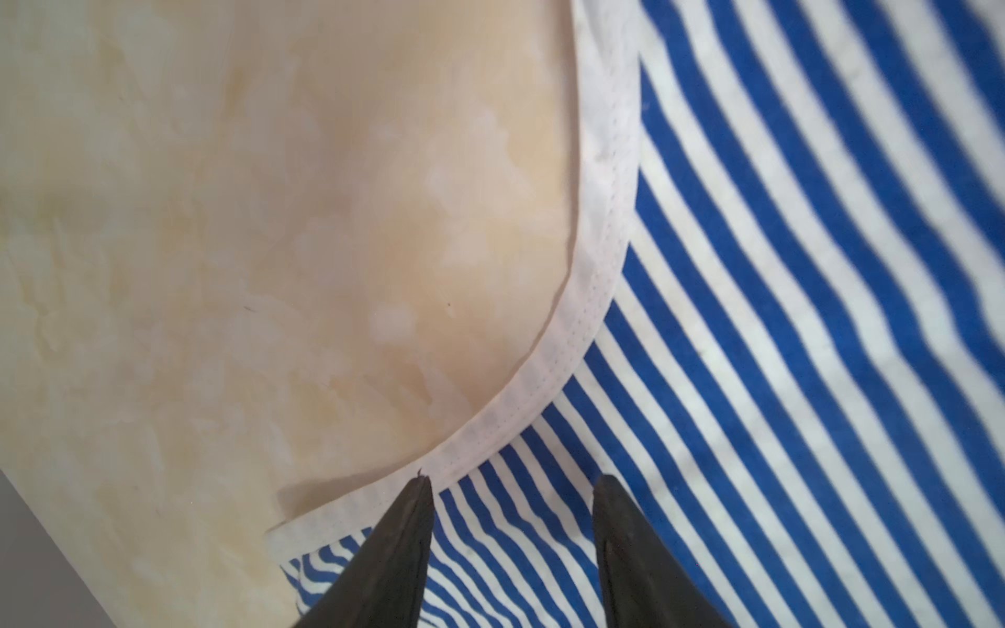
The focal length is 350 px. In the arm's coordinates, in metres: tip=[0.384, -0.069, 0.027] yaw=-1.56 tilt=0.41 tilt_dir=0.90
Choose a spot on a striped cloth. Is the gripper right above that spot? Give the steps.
Striped cloth: pixel (783, 393)
Going straight down, the gripper lands at: (520, 465)
Offset right in the picture ≈ 0.065 m
Offset up in the picture ≈ 0.032 m
Picture right, in the arm's axes = (cos(yaw), sin(yaw)) = (cos(-1.56), sin(-1.56)) = (0.011, -1.000)
Picture up, in the arm's axes = (-sin(yaw), cos(yaw)) = (1.000, 0.011)
Move = offset right · picture right + offset up · picture up = 0.065 · (0.011, -1.000) + 0.032 · (1.000, 0.011) = (0.033, -0.065) m
New position = tip + move = (0.384, -0.069) + (0.033, -0.065) = (0.417, -0.134) m
Distance to move = √(0.033² + (-0.065)²) = 0.073 m
Lined up (within 0.02 m)? 0.073 ≥ 0.02, so no
